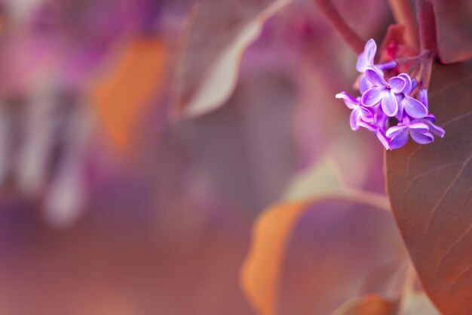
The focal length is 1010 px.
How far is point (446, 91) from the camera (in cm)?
31.7
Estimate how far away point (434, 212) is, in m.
0.318
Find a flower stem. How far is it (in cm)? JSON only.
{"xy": [415, 58], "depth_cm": 31.0}
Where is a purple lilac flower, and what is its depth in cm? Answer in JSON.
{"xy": [390, 104], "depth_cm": 29.6}
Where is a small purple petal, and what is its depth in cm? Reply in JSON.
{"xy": [366, 56], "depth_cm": 30.9}
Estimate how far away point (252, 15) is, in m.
0.366
